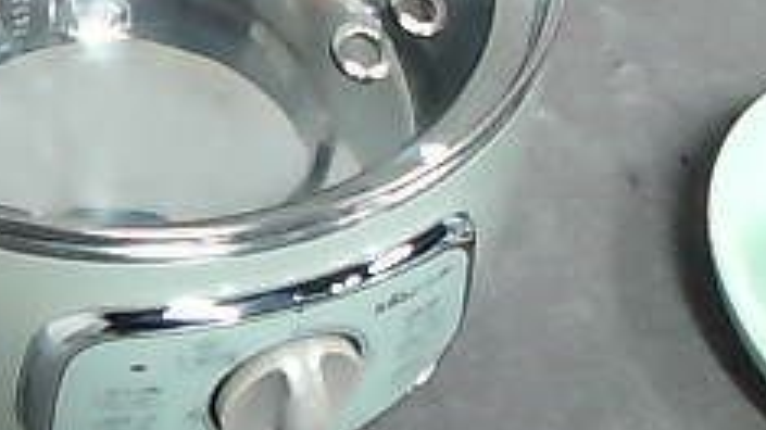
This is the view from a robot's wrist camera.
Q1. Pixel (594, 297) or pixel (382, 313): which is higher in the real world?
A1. Pixel (382, 313)

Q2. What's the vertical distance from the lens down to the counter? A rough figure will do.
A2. Around 41 centimetres

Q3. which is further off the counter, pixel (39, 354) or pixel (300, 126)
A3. Pixel (39, 354)

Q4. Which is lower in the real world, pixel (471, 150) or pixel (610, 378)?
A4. Pixel (610, 378)

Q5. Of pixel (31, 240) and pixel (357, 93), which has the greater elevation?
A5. Pixel (31, 240)

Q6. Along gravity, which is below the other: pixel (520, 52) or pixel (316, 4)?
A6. Pixel (316, 4)

